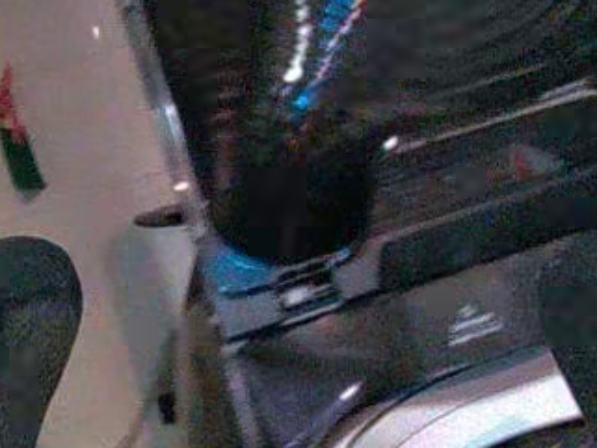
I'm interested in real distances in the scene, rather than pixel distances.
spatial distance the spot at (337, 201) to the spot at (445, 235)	0.101 meters
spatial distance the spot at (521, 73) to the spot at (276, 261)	0.249 meters
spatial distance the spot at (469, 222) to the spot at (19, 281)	0.591 meters
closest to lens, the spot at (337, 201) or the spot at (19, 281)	the spot at (19, 281)
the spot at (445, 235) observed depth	0.647 meters
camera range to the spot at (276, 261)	0.617 meters
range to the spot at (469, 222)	0.650 meters
